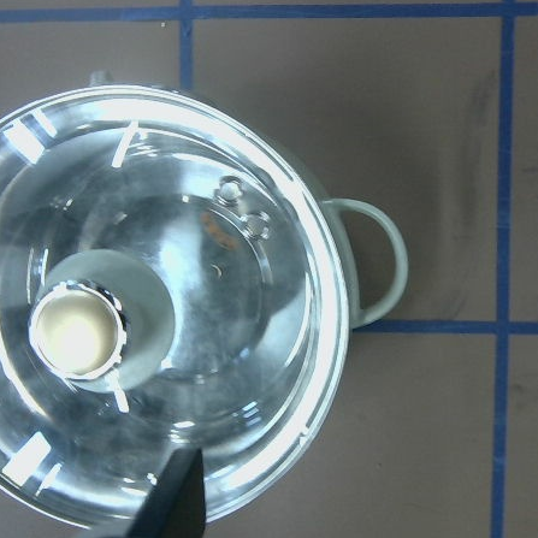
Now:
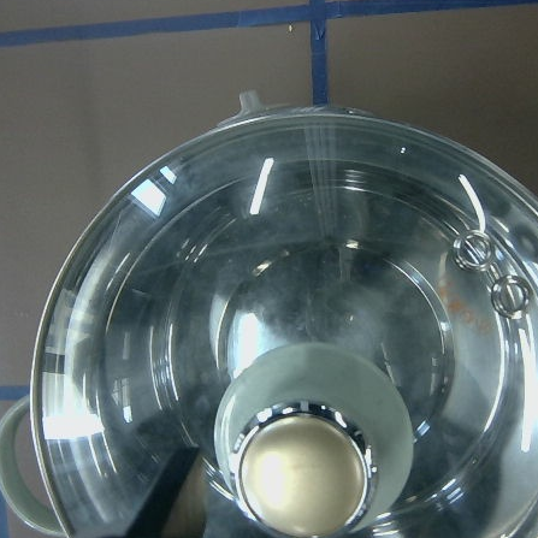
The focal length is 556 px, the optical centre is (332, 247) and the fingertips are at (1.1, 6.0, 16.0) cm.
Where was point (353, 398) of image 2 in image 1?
[130, 289]
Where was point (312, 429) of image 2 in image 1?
[91, 303]
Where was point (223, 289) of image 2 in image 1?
[88, 225]
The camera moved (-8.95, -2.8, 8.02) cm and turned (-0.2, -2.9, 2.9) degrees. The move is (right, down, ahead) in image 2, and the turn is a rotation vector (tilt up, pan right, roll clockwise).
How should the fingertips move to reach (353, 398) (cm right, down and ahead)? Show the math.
Match in image 1: (130, 289)
Lens distortion: small
With the camera's turn undone = (130, 289) rotated by (0.2, 2.9, -2.9) degrees = (164, 296)
Shift in x = 164 - 353 = -189 px
Pixels from centre = 164 - 332 = -168 px
Depth = (focal length * move right - pixels from centre * move ahead) / shift = (556 * (-8.95) - (-168) * 8.02) / (-189) = (-4976.2 - (-1347.36)) / (-189) = -3628.84 / (-189) = 19.2 cm
Right of the camera = (x - centre x) * depth / focal length = (353 - 332) * 19.2 / 556 = 0.7 cm
Down from the camera = (y - centre y) * depth / focal length = (398 - 247) * 19.2 / 556 = 5.2 cm
Offset = (right, down, depth) - fingertips = (0.7, 5.2, 19.2) - (1.1, 6.0, 16.0) = (-0.4, -0.8, 3.2) cm
If I closed now, would that point be between the fingertips? no
